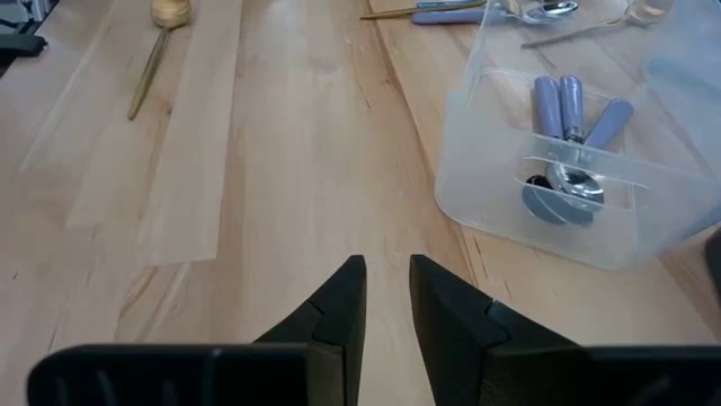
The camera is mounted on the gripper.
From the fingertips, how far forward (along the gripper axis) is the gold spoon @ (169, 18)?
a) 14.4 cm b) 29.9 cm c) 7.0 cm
b) 29.9 cm
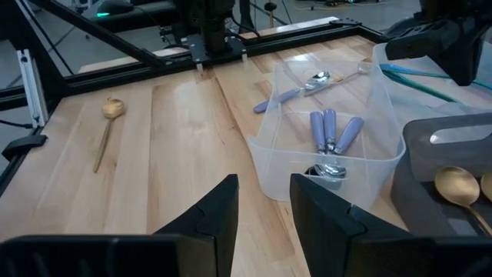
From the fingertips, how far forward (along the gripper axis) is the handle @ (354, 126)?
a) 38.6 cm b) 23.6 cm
b) 23.6 cm
